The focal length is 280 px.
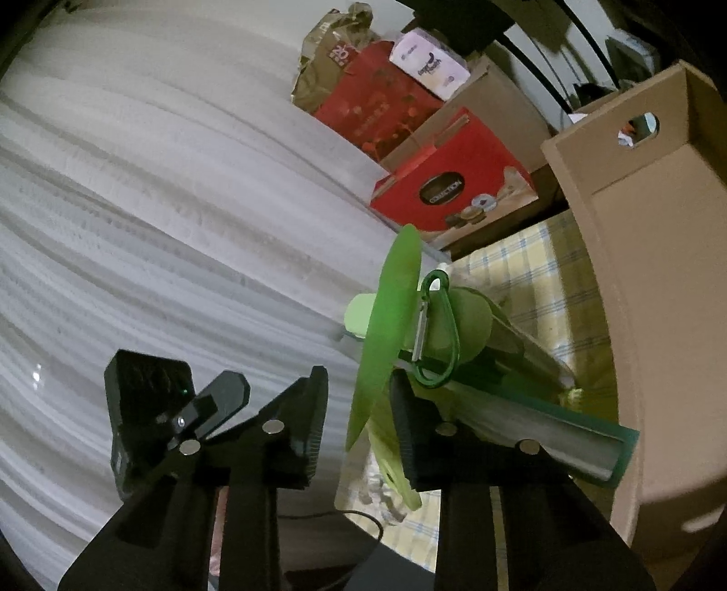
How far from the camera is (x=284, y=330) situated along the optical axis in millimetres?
528

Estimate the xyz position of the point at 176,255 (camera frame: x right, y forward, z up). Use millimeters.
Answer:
(-303, 399, 78)

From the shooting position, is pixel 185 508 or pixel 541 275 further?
pixel 541 275

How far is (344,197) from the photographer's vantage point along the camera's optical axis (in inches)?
21.74

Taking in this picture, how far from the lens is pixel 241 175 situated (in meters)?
0.449

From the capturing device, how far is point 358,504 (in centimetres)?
33.0

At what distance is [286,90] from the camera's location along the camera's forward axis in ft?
1.809

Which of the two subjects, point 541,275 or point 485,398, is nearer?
point 485,398

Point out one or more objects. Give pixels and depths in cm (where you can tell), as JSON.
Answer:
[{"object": "green carabiner", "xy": [435, 336], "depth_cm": 10.2}, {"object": "translucent green disc", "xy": [386, 328]}, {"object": "open cardboard box", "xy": [658, 318]}, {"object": "white curtain", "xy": [136, 204], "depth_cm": 33.6}]

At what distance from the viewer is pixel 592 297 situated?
0.629 ft

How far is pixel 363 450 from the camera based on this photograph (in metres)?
0.389

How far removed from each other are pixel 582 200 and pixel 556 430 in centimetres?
17.1

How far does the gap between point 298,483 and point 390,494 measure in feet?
1.000

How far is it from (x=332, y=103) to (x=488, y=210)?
0.434 metres

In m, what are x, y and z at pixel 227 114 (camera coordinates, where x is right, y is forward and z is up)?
(-0.276, 0.456, 0.402)

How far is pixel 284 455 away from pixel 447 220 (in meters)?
0.656

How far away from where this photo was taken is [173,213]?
0.366m

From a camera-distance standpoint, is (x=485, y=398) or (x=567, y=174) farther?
(x=567, y=174)
